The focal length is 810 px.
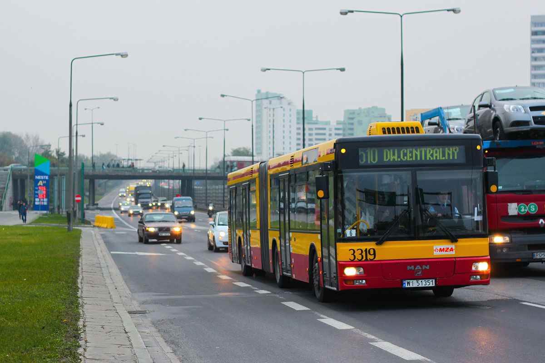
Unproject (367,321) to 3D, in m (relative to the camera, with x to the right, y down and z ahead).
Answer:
(1.25, 1.86, 10.75)

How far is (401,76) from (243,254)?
14199mm

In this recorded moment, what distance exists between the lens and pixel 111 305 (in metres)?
13.1

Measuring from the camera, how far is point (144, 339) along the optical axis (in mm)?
9789

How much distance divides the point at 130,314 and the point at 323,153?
12.6 feet

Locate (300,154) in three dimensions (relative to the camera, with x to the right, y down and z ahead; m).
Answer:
(0.49, -0.47, 14.24)

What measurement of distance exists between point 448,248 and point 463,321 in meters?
1.50

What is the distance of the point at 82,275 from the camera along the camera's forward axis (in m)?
18.5

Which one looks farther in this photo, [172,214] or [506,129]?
[172,214]

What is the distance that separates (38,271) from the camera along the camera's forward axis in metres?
18.5

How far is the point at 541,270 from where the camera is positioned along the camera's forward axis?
18.8 meters

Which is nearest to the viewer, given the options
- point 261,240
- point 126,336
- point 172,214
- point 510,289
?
point 126,336

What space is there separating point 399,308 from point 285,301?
85.5 inches

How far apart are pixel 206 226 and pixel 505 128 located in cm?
4500

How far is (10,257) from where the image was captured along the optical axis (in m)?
23.3

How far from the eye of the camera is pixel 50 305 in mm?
11945

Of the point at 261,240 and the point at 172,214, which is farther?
the point at 172,214

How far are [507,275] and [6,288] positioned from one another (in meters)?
10.3

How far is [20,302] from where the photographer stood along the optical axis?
12.3m

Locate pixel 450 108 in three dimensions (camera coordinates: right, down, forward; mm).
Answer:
(5222, -2135, 23781)

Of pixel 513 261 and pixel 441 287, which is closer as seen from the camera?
pixel 441 287

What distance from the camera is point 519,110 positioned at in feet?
55.2

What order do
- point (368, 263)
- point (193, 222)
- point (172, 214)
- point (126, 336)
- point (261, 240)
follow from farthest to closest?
point (193, 222), point (172, 214), point (261, 240), point (368, 263), point (126, 336)
